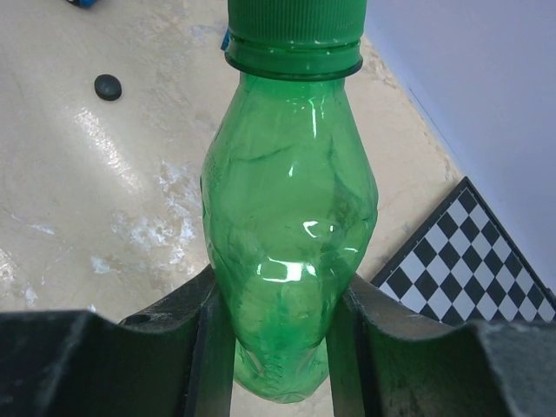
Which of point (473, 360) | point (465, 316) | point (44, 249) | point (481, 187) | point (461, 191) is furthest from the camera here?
point (481, 187)

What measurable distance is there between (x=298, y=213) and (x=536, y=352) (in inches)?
2.35

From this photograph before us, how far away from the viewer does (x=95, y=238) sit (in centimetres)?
38.1

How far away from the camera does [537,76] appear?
0.489 meters

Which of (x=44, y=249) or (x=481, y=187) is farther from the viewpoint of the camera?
(x=481, y=187)

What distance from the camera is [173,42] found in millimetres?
466

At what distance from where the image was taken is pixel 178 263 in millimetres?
408

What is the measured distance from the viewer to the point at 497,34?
19.47 inches

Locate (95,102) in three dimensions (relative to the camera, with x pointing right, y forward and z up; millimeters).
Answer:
(-230, 411, 136)

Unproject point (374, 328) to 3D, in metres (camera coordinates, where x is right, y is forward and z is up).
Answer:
(0.018, 0.068, -0.023)

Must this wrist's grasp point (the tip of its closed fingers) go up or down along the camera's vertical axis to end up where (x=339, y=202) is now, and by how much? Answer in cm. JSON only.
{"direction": "up", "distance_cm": 2.1}

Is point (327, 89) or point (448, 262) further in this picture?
point (448, 262)

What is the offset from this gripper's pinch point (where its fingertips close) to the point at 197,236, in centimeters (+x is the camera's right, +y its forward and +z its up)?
(-10.7, 27.4, -1.1)

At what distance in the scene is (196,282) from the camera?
0.102m

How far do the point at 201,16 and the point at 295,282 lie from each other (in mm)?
517

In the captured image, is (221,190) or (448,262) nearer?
(221,190)

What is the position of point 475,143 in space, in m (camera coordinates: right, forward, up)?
(0.345, 0.614, 0.127)

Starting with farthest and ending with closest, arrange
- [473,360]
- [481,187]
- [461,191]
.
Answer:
[481,187]
[461,191]
[473,360]

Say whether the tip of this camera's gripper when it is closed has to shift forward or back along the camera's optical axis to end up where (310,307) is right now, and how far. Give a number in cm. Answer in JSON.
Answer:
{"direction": "back", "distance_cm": 5.2}

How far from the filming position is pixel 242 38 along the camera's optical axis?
7.4cm

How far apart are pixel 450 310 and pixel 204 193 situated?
0.531 m

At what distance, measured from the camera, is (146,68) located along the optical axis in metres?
0.444

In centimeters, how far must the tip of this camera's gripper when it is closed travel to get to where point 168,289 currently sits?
29.2

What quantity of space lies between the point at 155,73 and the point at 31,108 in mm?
148

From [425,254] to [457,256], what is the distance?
0.068m

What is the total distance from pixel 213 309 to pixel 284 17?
0.068 metres

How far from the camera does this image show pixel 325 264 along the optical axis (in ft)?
0.305
